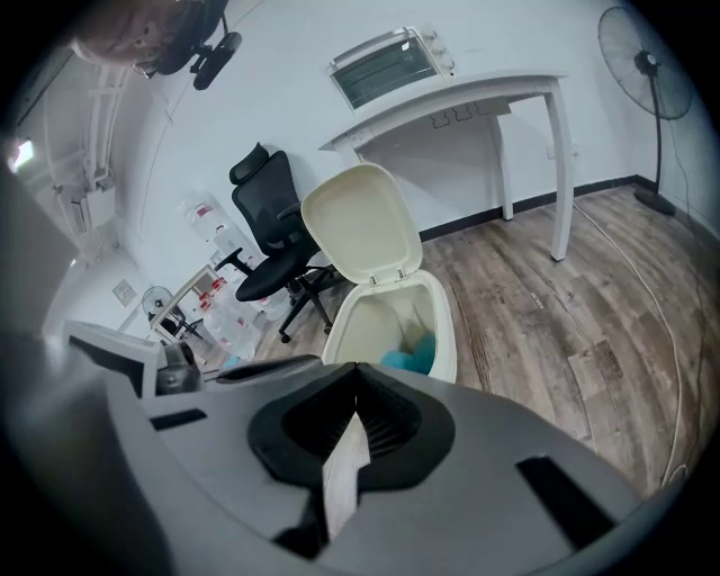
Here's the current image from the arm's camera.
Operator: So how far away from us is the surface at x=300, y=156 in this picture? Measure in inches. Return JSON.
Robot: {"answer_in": 35.5}
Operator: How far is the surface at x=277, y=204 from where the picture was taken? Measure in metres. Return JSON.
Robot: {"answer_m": 0.953}
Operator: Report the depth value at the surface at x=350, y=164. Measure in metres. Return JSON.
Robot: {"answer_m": 0.461}
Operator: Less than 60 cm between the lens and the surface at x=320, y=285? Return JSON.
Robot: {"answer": false}
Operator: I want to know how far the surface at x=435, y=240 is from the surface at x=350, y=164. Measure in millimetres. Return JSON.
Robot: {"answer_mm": 855}
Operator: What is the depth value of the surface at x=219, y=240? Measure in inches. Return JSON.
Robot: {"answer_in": 45.3}
